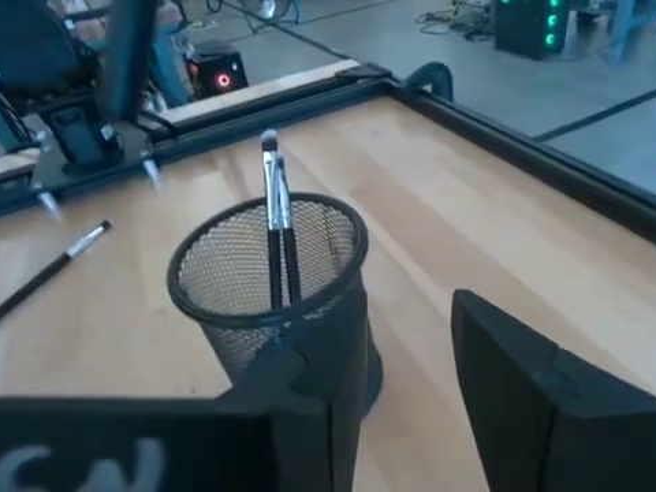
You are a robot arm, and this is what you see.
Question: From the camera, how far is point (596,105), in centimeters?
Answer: 231.7 cm.

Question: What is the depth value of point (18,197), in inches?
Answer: 20.4 in.

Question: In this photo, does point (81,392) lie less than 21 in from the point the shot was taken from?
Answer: Yes.

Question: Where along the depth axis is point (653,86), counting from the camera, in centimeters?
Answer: 240.2 cm.

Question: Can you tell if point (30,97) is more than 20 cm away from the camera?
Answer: Yes.

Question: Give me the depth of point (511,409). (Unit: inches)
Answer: 2.8 in.

